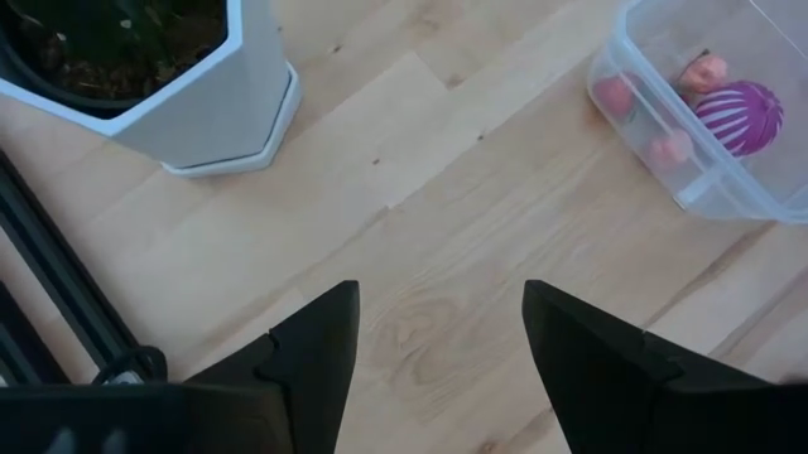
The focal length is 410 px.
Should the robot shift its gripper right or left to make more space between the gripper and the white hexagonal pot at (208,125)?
right

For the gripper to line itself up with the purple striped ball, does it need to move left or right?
right

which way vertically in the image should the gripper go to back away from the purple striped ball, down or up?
down

